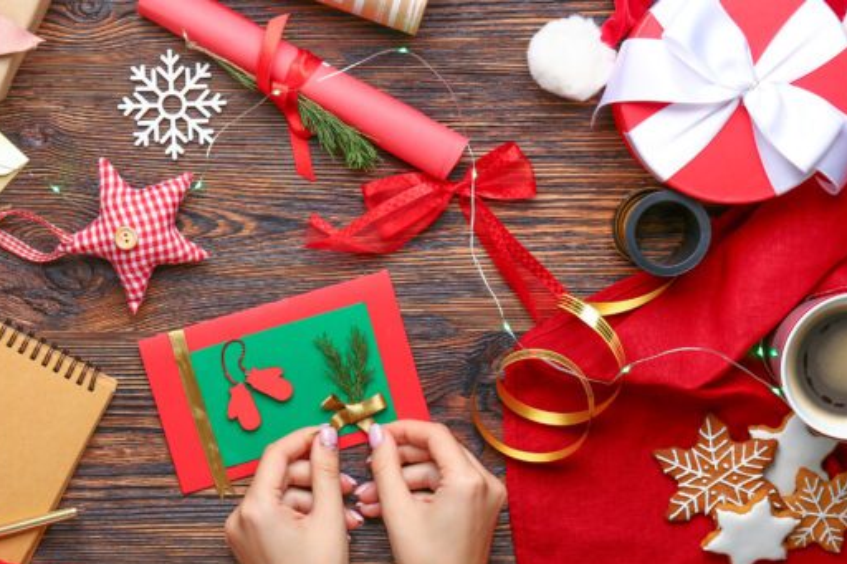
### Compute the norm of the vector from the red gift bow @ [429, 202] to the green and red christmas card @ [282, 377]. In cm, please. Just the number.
15.0

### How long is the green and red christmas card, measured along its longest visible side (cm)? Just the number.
17.0

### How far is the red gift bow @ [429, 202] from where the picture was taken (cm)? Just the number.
55.9

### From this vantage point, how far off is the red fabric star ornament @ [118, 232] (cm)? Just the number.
54.7

